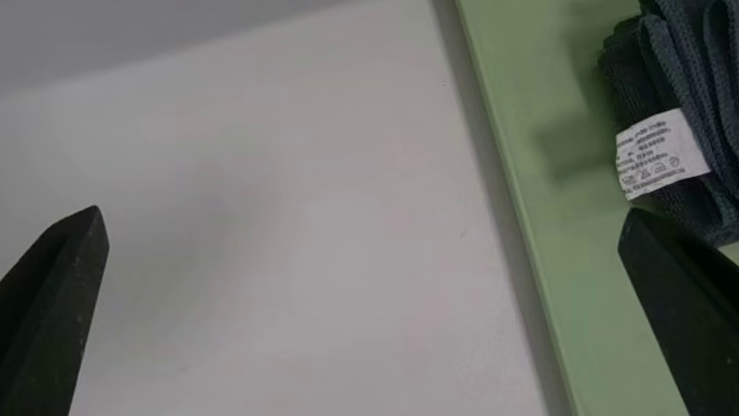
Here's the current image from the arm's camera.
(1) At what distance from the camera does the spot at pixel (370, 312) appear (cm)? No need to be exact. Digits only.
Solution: 28
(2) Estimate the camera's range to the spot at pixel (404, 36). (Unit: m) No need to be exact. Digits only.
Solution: 0.30
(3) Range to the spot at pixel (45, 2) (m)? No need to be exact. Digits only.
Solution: 0.29
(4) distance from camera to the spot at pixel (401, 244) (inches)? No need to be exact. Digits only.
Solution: 11
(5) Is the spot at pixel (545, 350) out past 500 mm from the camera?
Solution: no
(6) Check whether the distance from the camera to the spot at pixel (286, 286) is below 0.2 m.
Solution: no
